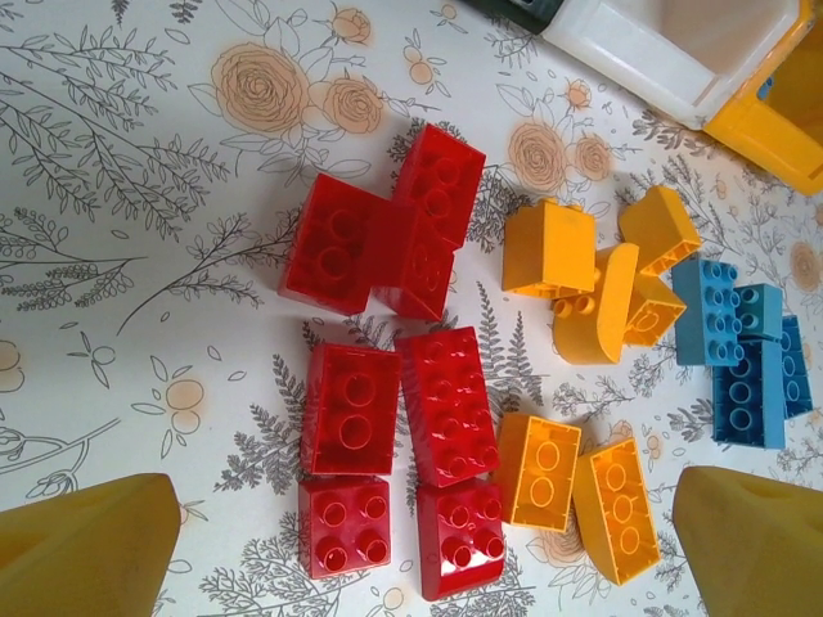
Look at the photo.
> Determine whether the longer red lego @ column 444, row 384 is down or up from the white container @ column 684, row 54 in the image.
down
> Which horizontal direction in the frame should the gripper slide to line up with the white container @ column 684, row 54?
right
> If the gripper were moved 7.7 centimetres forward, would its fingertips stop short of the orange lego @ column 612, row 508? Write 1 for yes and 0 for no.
1
